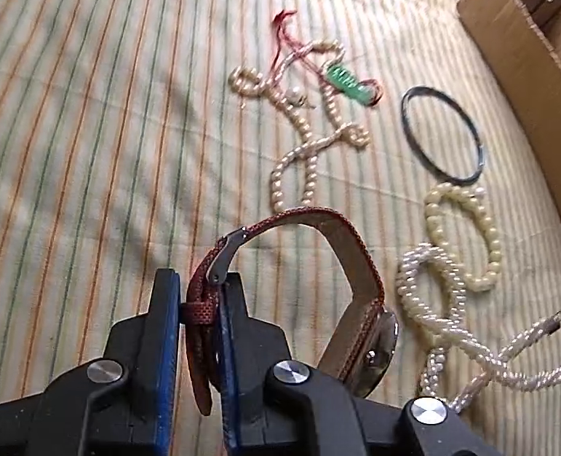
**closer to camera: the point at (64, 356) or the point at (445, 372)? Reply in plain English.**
The point at (64, 356), I think.

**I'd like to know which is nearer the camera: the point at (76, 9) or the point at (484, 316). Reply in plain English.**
Closer: the point at (76, 9)

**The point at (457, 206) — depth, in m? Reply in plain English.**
Depth: 0.255 m.

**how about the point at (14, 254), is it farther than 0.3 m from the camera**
no

